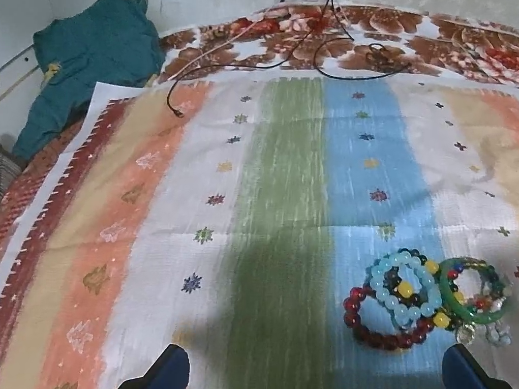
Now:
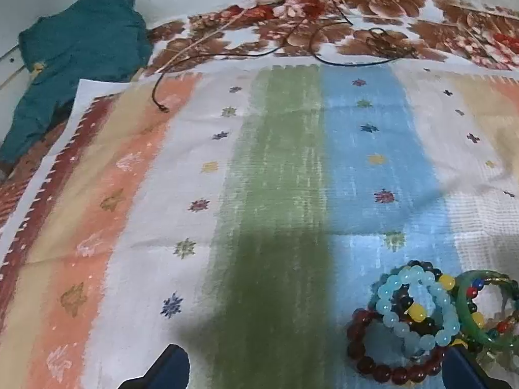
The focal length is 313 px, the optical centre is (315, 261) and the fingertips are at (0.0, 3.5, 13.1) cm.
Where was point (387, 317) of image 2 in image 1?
[379, 292]
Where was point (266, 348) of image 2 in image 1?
[275, 316]
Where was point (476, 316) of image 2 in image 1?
[457, 295]
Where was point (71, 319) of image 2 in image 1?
[94, 296]
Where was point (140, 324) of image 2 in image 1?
[162, 299]
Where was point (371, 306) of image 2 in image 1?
[365, 285]
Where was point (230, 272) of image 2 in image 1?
[244, 255]
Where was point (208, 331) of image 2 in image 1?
[225, 303]
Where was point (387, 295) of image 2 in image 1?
[379, 275]
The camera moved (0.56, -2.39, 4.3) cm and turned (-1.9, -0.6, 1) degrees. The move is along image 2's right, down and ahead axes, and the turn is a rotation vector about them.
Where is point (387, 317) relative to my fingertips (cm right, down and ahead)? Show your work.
In image 1: (379, 292)
Lens distortion: small
Corrected for the turn = (379, 292) rotated by (1.9, 0.6, -1) degrees = (383, 280)
Shift in y = 280 - 317 = -37 px
Pixels from centre = 280 - 261 = 19 px
Depth = (focal length * move down - pixels from centre * move ahead) / shift = (313 * (-2.39) - 19 * 4.3) / (-37) = (-748.07 - 81.7) / (-37) = -829.77 / (-37) = 22.4 cm
Right of the camera ≈ 5.3 cm
Down from the camera ≈ 4.1 cm
From the fingertips = (right, down, depth) - fingertips = (5.3, 4.1, 22.4) - (0.0, 3.5, 13.1) = (5.3, 0.6, 9.3) cm
Between the fingers? no
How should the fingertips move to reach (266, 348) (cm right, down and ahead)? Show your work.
In image 1: (275, 316)
Lens distortion: small
Corrected for the turn = (275, 316) rotated by (1.9, 0.6, -1) degrees = (279, 306)
Shift in y = 306 - 348 = -42 px
Pixels from centre = 306 - 261 = 45 px
Depth = (focal length * move down - pixels from centre * move ahead) / shift = (313 * (-2.39) - 45 * 4.3) / (-42) = (-748.07 - 193.5) / (-42) = -941.57 / (-42) = 22.4 cm
Right of the camera ≈ -3.6 cm
Down from the camera ≈ 6.4 cm
From the fingertips = (right, down, depth) - fingertips = (-3.6, 6.4, 22.4) - (0.0, 3.5, 13.1) = (-3.6, 2.9, 9.3) cm
Between the fingers? no
